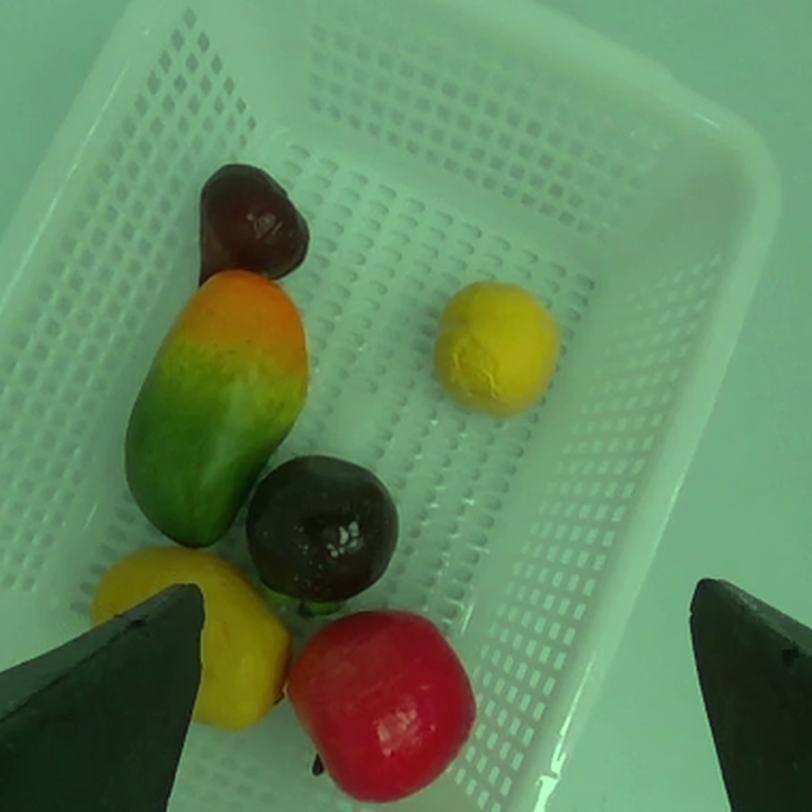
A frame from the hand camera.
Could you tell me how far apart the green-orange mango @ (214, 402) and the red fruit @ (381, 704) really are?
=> 0.139 m
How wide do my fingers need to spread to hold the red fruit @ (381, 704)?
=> 0.066 m
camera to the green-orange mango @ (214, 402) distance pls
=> 0.344 m
